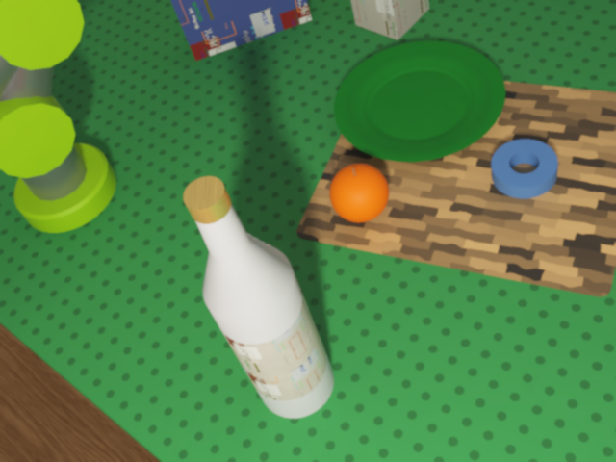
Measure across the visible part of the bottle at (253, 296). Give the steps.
Physical size: about 7.2 cm
Edge pixels: (214, 316), (295, 276)
Size in the image = sqrt((295 - 214)^2 + (316 - 276)^2) = 90 px
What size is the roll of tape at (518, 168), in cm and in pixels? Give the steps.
Physical size: about 7.0 cm
Edge pixels: (491, 168), (557, 168)
Size in the image = 557 - 491 = 66 px
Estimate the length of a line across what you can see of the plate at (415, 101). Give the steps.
Physical size: about 20.8 cm
Edge pixels: (335, 101), (504, 101)
Size in the image = 504 - 335 = 169 px
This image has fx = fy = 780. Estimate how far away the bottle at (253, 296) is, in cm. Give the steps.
Depth = focal length * physical size / size in the image = 780 * 7.2 / 90 = 62.4 cm
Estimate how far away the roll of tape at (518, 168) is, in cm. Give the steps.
Depth = focal length * physical size / size in the image = 780 * 7.0 / 66 = 82.7 cm
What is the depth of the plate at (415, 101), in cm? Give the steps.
Depth = focal length * physical size / size in the image = 780 * 20.8 / 169 = 96.0 cm
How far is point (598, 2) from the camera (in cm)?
102.1
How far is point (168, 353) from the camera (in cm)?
83.2
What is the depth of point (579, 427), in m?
0.695
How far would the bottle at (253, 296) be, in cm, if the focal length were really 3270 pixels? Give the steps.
Depth = focal length * physical size / size in the image = 3270 * 7.2 / 90 = 261.6 cm
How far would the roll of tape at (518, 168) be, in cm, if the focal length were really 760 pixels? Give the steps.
Depth = focal length * physical size / size in the image = 760 * 7.0 / 66 = 80.6 cm
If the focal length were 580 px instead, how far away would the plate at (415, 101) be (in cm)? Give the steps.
Depth = focal length * physical size / size in the image = 580 * 20.8 / 169 = 71.4 cm
